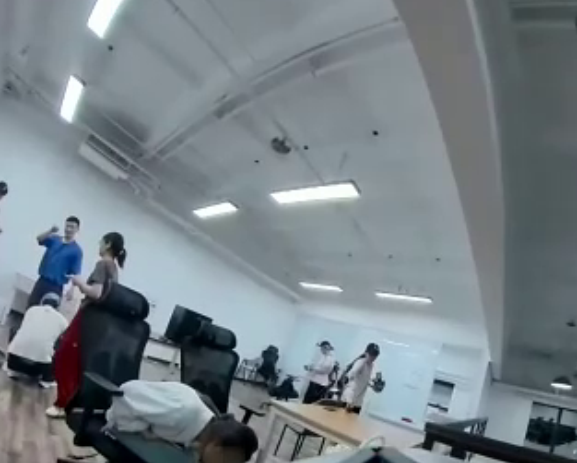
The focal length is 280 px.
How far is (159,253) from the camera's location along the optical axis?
5044 mm

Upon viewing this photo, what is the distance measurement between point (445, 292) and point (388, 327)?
1487 mm

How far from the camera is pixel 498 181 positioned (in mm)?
1104

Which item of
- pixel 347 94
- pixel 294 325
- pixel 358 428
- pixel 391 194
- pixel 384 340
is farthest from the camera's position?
pixel 294 325

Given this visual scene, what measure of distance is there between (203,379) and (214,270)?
395.5 centimetres

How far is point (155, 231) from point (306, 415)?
4.441 m

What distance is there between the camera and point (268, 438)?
1650mm

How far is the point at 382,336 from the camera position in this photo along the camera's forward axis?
5202 mm

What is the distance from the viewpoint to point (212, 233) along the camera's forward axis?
18.777ft

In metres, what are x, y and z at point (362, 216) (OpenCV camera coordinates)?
(1.190, -0.272, 4.535)

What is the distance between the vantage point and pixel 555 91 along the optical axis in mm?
1576

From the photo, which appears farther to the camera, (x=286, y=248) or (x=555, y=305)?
(x=286, y=248)

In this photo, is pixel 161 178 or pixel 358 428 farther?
pixel 161 178

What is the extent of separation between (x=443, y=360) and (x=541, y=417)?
2685 millimetres

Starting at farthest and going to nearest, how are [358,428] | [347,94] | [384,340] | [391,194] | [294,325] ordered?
1. [294,325]
2. [384,340]
3. [391,194]
4. [347,94]
5. [358,428]

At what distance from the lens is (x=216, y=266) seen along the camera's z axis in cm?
573.9

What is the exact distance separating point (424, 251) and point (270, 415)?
13.021ft

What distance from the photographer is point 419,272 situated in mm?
5174

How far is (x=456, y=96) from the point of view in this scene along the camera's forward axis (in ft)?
3.006

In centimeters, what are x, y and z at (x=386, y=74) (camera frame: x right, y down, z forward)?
(81.2, -150.8, 245.1)

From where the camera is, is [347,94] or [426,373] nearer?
[347,94]

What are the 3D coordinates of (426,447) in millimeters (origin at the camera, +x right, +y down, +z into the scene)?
(569, 941, 857)

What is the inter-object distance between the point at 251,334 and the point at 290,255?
2.096 metres
